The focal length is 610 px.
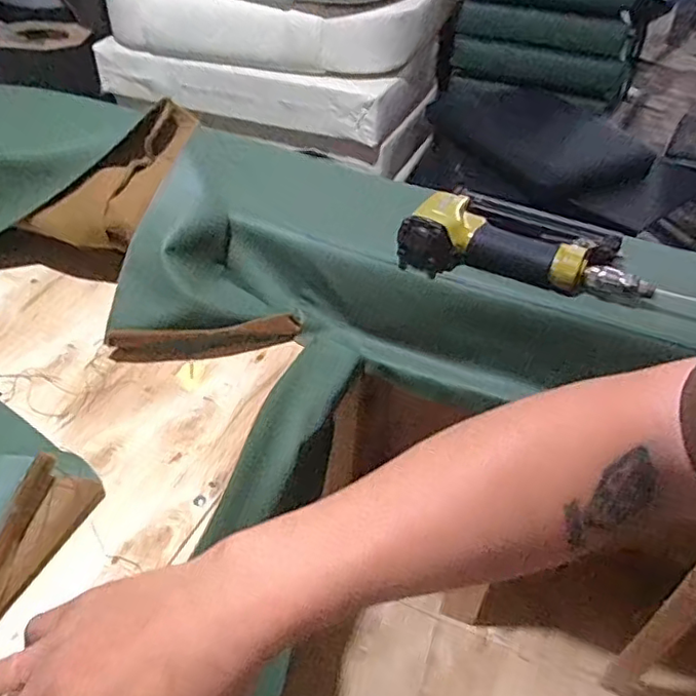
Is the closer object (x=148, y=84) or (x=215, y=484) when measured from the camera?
(x=215, y=484)

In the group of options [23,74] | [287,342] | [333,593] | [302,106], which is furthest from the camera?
[23,74]

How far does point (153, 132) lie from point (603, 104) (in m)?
1.541

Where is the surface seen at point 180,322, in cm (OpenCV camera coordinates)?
(-16.9, -2.5, 61.2)

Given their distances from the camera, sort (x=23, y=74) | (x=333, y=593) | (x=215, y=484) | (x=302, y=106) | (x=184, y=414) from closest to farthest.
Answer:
(x=333, y=593), (x=215, y=484), (x=184, y=414), (x=302, y=106), (x=23, y=74)

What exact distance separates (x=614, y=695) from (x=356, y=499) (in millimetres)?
705

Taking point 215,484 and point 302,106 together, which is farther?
point 302,106

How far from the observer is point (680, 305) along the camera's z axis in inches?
21.66

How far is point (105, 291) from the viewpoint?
683 mm

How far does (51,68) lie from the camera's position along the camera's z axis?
1873 millimetres

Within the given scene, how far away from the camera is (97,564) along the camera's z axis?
1.470ft

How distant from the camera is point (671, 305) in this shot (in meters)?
0.549

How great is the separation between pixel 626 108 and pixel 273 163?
2.091 meters

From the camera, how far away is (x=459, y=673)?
80.8 centimetres

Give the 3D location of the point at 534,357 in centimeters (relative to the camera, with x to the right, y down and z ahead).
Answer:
(18.1, 0.9, 59.5)

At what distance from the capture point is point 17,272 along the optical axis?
0.708 metres

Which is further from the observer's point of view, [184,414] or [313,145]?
[313,145]

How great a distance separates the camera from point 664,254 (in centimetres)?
63.7

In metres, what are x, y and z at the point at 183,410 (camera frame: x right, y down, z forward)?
(-0.154, 0.058, 0.569)

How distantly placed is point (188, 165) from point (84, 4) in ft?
5.900

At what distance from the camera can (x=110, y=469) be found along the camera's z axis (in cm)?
51.1

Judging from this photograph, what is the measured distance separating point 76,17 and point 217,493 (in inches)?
84.57

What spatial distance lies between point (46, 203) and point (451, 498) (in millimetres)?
593
